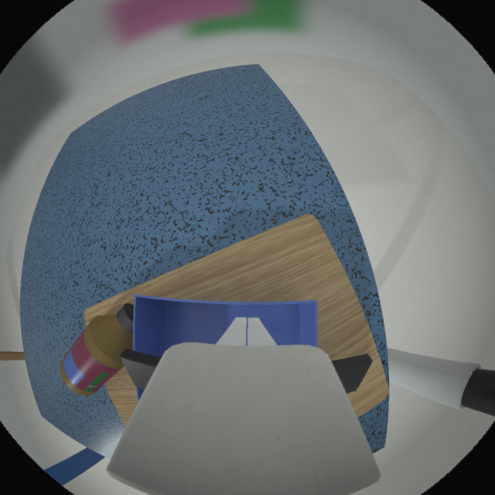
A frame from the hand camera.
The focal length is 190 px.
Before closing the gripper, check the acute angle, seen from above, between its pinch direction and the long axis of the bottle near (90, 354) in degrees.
45

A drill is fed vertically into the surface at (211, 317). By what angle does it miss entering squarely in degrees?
0

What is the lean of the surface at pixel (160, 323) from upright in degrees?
2

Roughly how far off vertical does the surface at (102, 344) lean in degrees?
55

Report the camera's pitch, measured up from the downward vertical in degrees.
18

